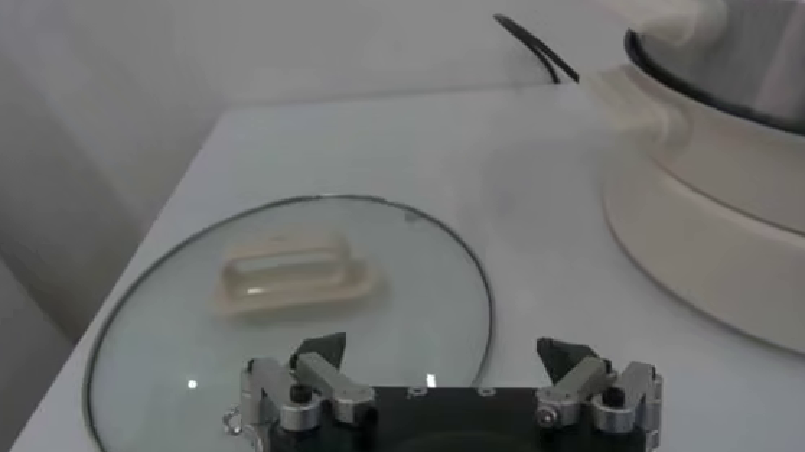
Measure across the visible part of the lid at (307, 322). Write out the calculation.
Actual span ≈ 28.3 cm
Endpoints: (90, 432), (463, 244)
Span in pixels = √((463 − 90)² + (432 − 244)²) = 418 px
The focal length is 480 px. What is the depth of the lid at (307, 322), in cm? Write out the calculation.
Distance from the camera = focal length × actual span ÷ span in pixels = 480 × 28.3 ÷ 418 = 32.5 cm
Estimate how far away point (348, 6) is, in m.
0.570
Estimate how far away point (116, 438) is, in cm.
27.8
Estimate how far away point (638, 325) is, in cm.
33.1
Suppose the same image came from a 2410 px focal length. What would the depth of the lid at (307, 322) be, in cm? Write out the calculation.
Distance from the camera = focal length × actual span ÷ span in pixels = 2410 × 28.3 ÷ 418 = 163.2 cm
